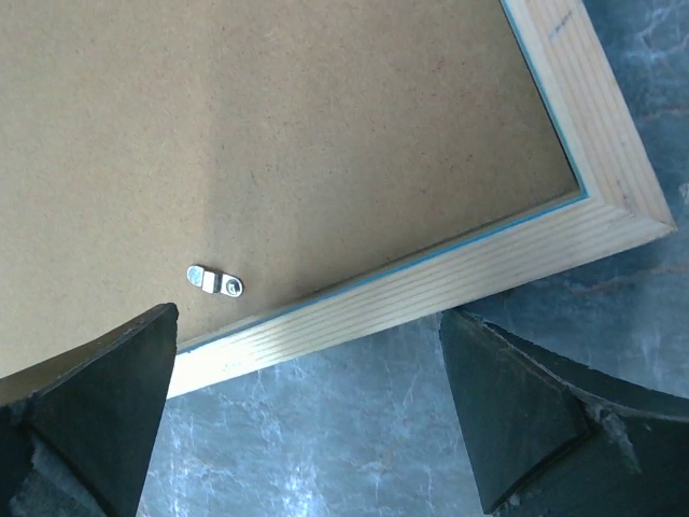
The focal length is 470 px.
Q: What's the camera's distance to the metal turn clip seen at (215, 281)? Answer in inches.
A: Its depth is about 6.9 in.
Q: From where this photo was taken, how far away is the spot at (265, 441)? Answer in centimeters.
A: Maybe 19.2 cm.
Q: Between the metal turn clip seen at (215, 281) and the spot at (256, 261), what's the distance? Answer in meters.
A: They're about 0.018 m apart.
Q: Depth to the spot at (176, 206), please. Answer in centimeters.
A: The camera is 17.8 cm from the spot at (176, 206).
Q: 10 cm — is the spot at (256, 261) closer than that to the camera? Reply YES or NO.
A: NO
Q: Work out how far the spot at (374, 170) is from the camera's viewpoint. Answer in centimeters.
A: Close to 14.9 cm.
